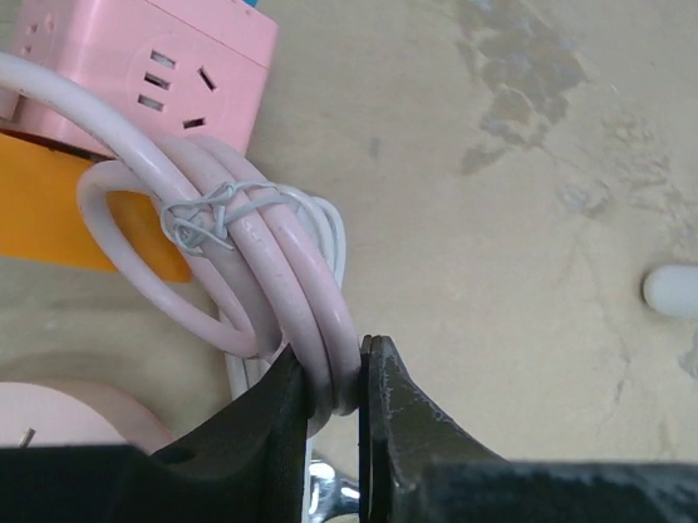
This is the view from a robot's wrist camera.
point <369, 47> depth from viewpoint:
0.259 m
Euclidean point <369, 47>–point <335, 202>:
0.078 m
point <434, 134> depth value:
0.277 m
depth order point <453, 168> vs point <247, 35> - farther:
point <453, 168>
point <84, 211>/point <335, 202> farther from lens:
point <335, 202>
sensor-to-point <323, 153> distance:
0.250 m
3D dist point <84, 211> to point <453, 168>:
0.190 m
